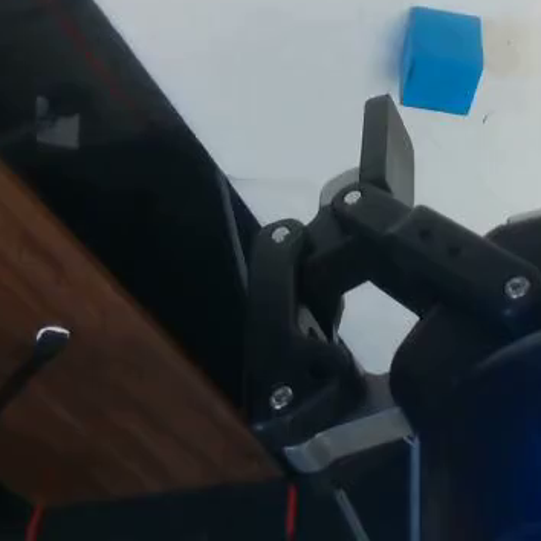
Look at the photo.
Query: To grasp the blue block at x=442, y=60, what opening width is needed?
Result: 5.5 centimetres
